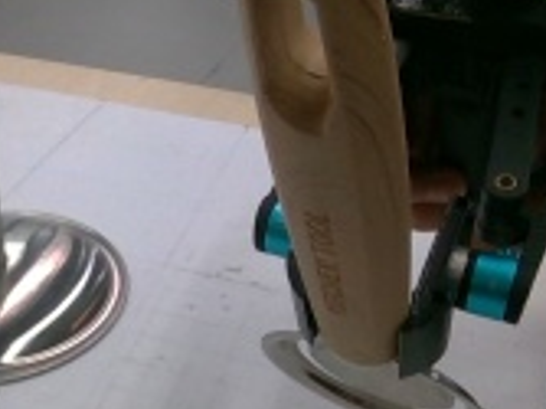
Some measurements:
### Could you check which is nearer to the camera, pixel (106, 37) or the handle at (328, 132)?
the handle at (328, 132)

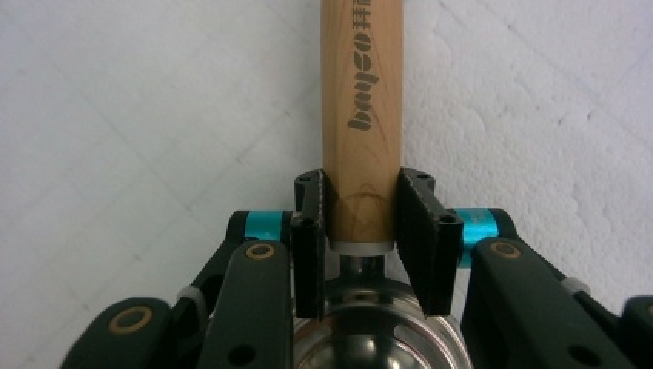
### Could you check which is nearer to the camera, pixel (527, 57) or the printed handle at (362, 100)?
the printed handle at (362, 100)

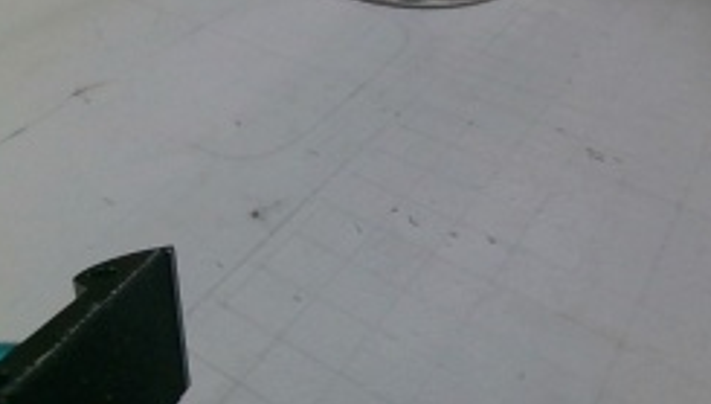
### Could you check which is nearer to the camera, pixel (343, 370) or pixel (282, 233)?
pixel (343, 370)

